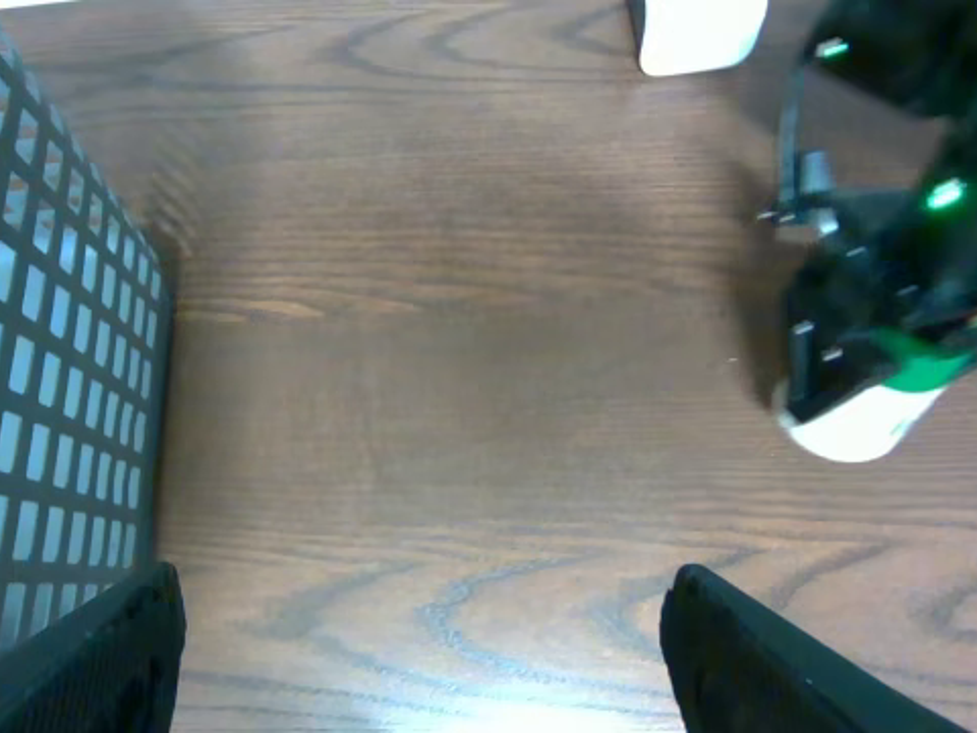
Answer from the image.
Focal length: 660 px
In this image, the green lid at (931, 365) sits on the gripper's right.
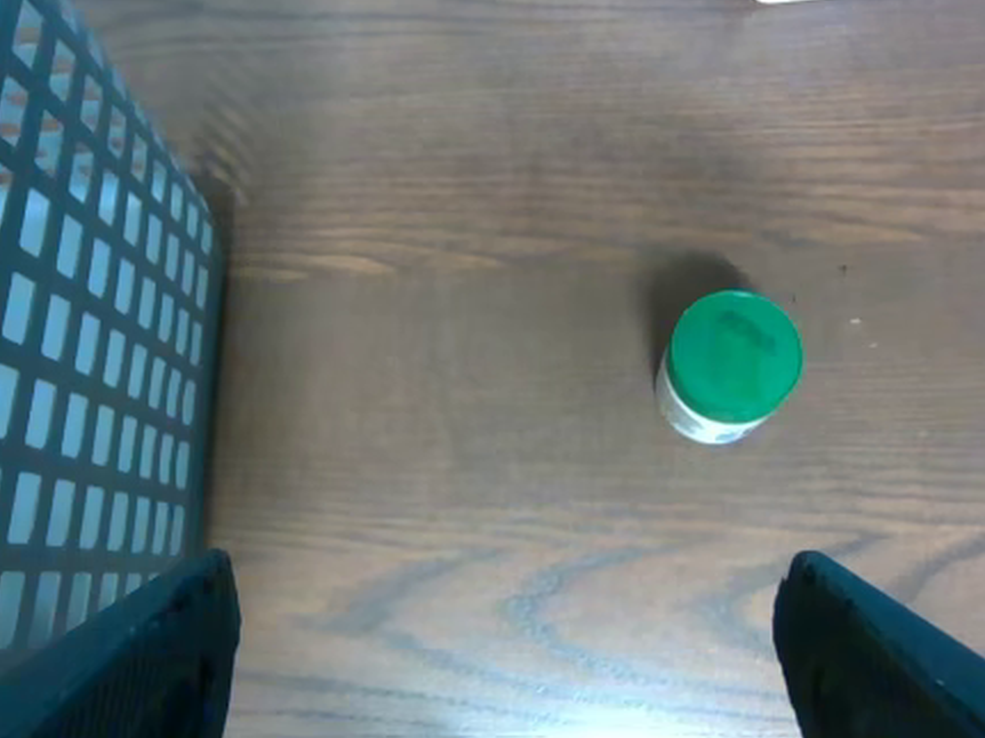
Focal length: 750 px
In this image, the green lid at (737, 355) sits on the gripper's right.
